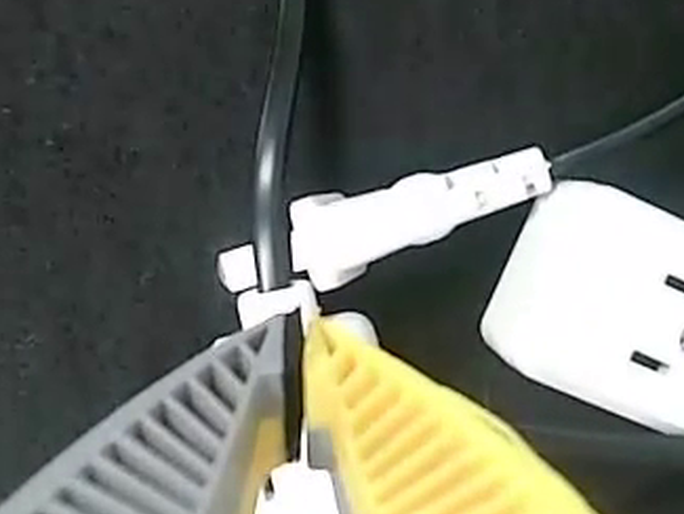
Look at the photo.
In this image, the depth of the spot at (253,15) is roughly 6.3 inches.
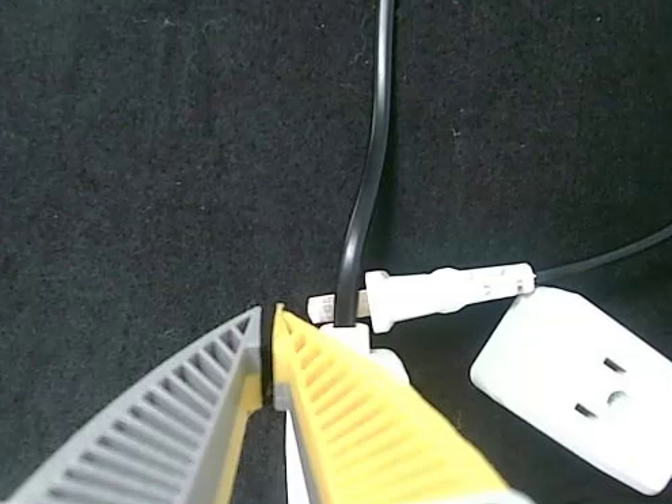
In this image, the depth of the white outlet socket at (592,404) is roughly 5.5 inches.
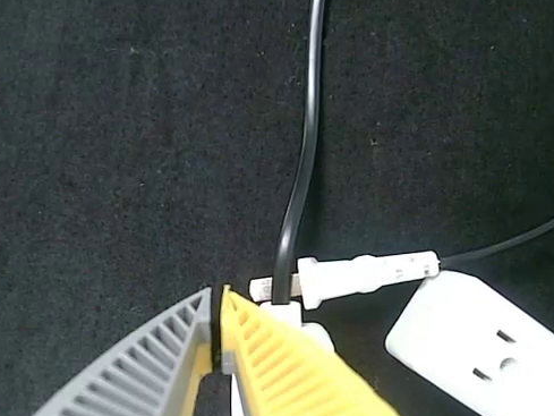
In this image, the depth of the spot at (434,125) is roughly 6.6 inches.
